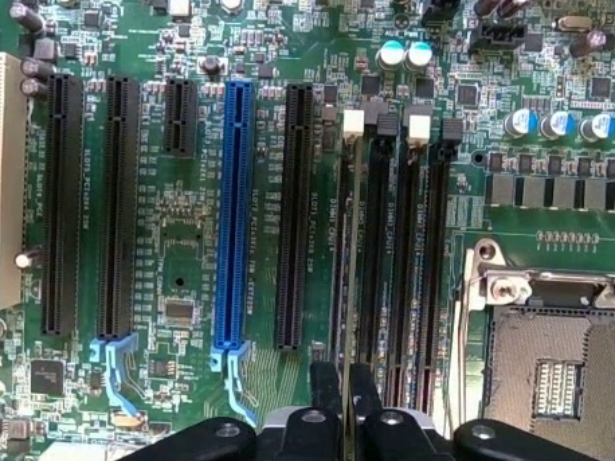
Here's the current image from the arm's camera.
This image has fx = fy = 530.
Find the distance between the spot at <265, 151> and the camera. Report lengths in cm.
Approximately 18.6 cm.
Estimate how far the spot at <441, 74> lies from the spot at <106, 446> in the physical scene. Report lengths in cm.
It comes to 17.8 cm.
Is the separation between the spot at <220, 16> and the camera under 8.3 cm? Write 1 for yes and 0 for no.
0
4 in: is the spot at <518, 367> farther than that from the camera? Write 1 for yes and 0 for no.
1
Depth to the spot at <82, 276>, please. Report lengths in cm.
The depth is 18.8 cm.
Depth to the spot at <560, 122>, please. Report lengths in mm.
Somewhere near 177 mm.
